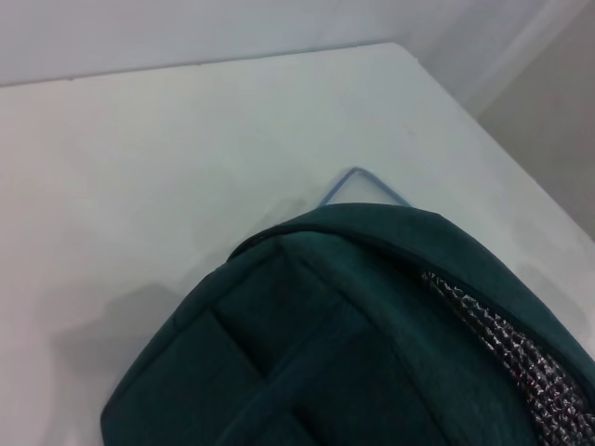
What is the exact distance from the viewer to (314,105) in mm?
617

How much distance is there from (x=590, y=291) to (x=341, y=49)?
0.42 m

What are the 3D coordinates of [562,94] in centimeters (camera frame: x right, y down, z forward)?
(71.5, -34.7, 150.8)

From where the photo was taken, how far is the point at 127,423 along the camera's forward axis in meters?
0.30

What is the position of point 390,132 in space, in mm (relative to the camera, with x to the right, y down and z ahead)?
(115, -109, 663)

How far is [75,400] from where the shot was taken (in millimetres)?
310

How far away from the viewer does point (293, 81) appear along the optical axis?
0.62 meters

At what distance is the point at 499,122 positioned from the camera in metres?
1.63

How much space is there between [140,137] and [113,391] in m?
0.22

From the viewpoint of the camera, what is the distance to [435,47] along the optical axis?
96.1cm

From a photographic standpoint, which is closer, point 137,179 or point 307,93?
point 137,179

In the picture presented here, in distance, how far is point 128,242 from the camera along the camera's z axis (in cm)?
39.0

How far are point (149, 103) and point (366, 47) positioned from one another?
383mm

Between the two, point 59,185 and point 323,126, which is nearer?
point 59,185

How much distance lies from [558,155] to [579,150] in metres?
0.06

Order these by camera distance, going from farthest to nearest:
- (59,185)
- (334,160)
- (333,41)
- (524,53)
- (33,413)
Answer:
(524,53)
(333,41)
(334,160)
(59,185)
(33,413)

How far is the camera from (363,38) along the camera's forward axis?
2.463ft

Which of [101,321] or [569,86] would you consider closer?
[101,321]

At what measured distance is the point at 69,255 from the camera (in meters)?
0.36

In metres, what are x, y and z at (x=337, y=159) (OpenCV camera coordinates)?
(0.047, -0.068, 0.577)

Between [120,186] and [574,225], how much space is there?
0.60 m

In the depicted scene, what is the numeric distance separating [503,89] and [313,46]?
105.2 centimetres

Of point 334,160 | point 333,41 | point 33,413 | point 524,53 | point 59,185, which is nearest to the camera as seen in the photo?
point 33,413
